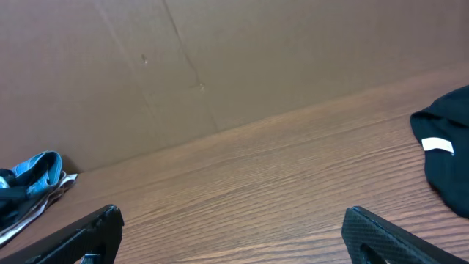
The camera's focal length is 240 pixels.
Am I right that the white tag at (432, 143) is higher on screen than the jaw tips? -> yes
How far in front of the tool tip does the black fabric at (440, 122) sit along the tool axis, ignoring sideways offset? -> about 27.6 cm
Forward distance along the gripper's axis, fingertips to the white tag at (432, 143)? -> about 23.6 cm
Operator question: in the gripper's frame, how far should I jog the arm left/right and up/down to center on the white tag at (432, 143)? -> right by 29.2 cm / down by 8.8 cm
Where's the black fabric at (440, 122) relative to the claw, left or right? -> right
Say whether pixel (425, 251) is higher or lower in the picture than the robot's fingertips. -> lower
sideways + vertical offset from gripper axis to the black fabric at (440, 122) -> right by 32.8 cm / down by 7.1 cm
